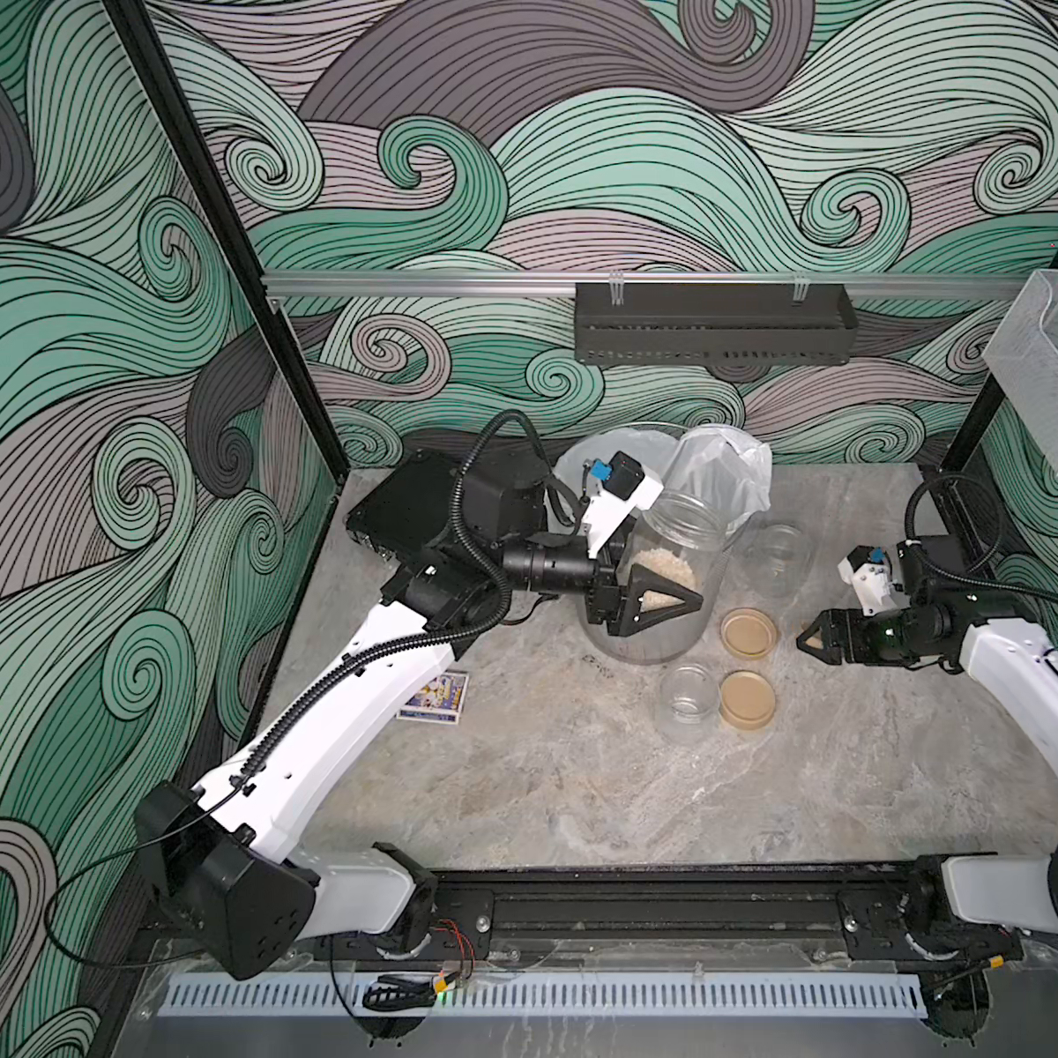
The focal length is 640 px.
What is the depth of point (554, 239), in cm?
94.6
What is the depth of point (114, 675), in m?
0.725
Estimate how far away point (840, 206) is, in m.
0.903
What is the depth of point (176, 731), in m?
0.820
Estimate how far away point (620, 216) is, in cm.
91.1
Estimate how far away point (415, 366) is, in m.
1.105
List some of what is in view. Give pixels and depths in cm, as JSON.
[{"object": "clear plastic rice jar", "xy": [779, 559], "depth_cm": 99.5}]
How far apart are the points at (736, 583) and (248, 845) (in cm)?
81.1
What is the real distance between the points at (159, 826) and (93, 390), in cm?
52.8
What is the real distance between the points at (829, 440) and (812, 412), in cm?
8.4
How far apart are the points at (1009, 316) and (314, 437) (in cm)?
117.0
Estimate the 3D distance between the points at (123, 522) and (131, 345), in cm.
20.5
